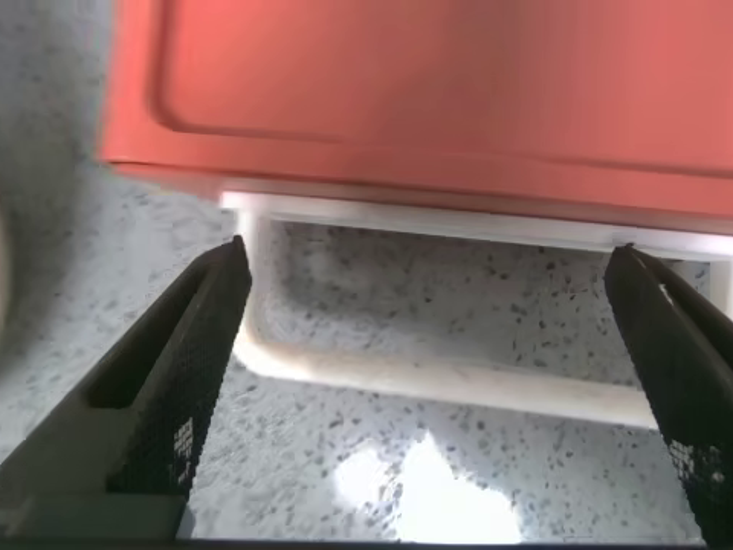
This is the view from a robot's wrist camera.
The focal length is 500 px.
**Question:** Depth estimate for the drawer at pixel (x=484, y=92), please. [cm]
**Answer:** 11.1 cm.

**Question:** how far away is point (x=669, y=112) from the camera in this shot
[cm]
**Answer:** 10.5 cm.

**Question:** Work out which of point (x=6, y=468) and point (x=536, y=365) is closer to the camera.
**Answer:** Point (x=6, y=468).

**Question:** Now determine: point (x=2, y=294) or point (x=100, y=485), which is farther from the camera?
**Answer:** Point (x=2, y=294).

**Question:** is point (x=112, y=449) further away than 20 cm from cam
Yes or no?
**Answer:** No.

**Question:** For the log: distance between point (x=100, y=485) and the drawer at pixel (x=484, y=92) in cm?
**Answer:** 10.3 cm.

